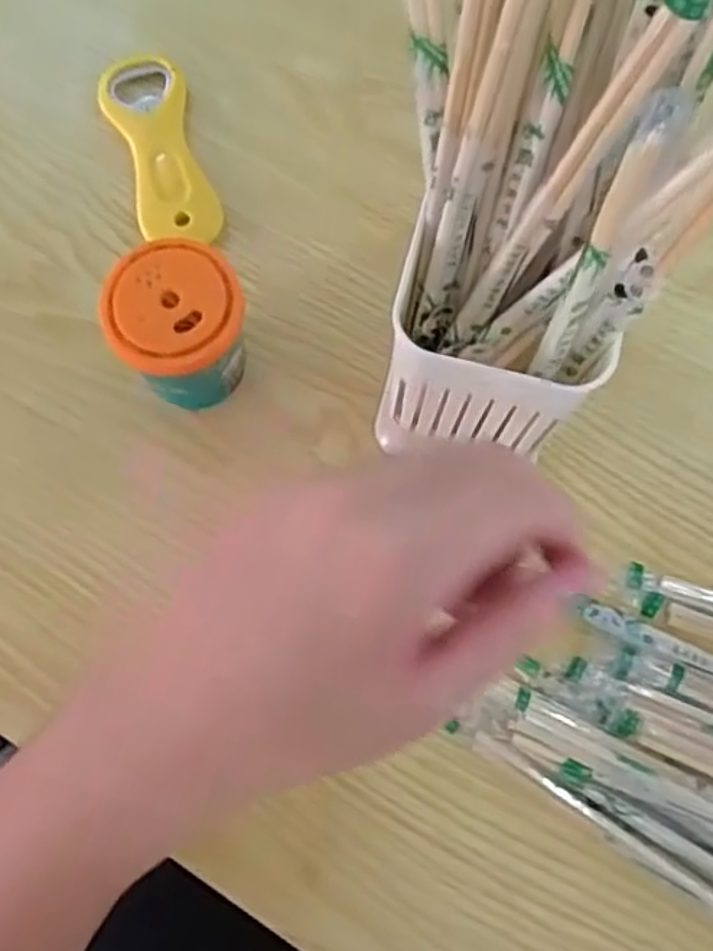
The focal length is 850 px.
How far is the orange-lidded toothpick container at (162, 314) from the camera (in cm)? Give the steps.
Opposite edges: (177, 239), (178, 407)
True size ≈ 7.7 cm
Size in the image = √((178 − 177)² + (407 − 239)²) = 168 px
Distance = focal length × true size / size in the image = 850 × 7.7 / 168 = 39.0 cm
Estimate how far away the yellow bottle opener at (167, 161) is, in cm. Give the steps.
Opposite edges: (132, 57), (186, 240)
True size ≈ 10.3 cm
Size in the image = √((186 − 132)² + (240 − 57)²) = 191 px
Distance = focal length × true size / size in the image = 850 × 10.3 / 191 = 45.8 cm
